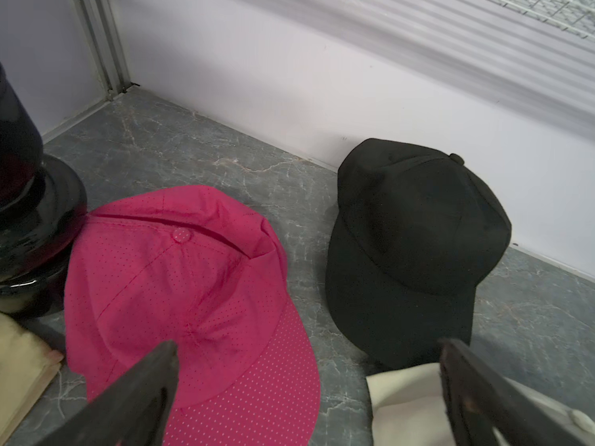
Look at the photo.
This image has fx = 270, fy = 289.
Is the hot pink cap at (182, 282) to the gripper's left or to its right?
left

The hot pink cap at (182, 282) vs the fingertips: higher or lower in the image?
higher

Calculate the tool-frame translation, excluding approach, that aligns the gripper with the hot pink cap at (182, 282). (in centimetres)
10.9 centimetres left, 8.1 centimetres down

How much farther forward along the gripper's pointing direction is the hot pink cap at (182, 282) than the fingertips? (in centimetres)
12.5 centimetres

